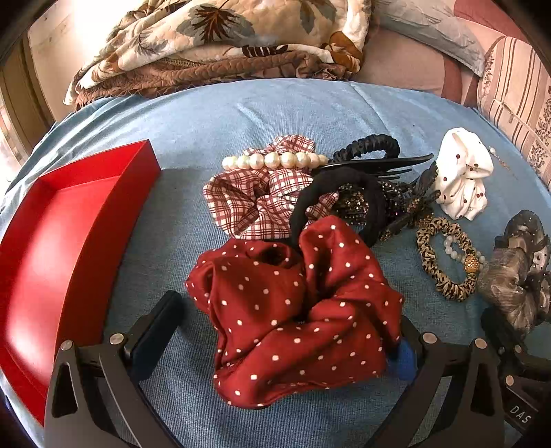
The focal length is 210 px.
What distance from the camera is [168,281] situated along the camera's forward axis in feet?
0.37

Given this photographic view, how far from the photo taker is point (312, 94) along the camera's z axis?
0.862 feet

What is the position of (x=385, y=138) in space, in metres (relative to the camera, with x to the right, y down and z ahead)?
(0.070, -0.058, 0.110)

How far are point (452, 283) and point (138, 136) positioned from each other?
362 millimetres

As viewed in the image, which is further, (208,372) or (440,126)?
(440,126)

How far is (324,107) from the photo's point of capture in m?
0.23

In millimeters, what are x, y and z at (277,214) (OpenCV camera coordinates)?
(2, -9, 115)

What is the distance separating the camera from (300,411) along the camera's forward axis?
7.1 centimetres

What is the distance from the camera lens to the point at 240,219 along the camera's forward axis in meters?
0.11

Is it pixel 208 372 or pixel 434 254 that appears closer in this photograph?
pixel 208 372

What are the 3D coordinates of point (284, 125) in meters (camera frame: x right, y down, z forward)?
(0.012, -0.112, 0.206)

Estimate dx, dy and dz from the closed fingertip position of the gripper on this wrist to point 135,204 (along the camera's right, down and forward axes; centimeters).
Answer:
(-10.8, -5.5, 0.9)

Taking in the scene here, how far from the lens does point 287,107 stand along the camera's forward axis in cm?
23.3

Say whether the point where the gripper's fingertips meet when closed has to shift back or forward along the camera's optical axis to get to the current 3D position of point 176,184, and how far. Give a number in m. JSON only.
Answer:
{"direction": "forward", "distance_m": 0.032}

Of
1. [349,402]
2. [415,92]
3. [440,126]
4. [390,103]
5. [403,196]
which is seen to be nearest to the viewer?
[349,402]

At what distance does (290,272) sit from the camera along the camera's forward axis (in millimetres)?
72

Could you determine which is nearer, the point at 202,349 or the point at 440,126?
the point at 202,349

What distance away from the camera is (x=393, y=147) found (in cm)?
11.6

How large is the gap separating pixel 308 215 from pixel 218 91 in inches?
12.59

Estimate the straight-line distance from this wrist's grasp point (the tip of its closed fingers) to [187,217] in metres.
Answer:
0.08

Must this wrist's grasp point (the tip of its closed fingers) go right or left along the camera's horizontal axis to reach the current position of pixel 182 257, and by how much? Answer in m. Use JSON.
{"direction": "left", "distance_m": 0.057}

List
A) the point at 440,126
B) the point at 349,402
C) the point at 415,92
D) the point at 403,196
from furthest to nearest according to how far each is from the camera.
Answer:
the point at 415,92 → the point at 440,126 → the point at 403,196 → the point at 349,402

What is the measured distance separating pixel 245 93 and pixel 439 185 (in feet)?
0.95

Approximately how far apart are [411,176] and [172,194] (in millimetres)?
209

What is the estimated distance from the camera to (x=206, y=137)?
20.1cm

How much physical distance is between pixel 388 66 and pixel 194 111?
43.0 centimetres

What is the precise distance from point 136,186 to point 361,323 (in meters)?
0.17
